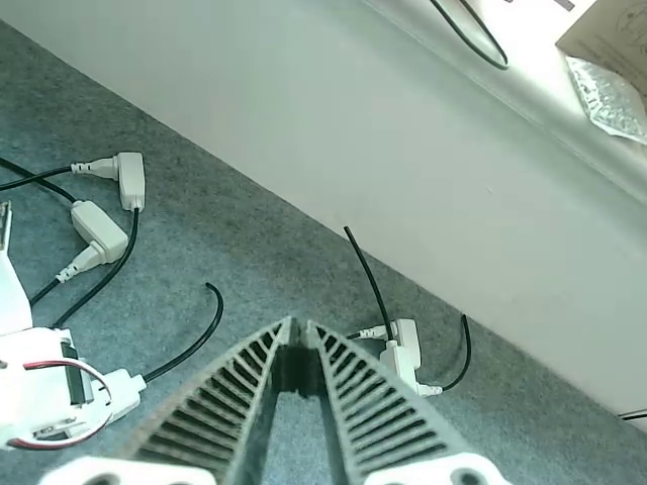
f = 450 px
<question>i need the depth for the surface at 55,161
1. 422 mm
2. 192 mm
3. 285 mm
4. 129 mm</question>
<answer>1</answer>
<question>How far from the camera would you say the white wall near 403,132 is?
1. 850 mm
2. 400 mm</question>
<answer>2</answer>
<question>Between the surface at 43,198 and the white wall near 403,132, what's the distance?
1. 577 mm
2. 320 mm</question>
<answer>2</answer>
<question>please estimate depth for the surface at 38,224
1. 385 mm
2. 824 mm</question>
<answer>1</answer>
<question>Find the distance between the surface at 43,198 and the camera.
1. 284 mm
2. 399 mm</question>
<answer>2</answer>
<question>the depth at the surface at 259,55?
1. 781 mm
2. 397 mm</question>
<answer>2</answer>
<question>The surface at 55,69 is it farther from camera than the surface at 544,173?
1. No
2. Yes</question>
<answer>2</answer>
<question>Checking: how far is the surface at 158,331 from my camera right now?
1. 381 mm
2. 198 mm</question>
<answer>1</answer>
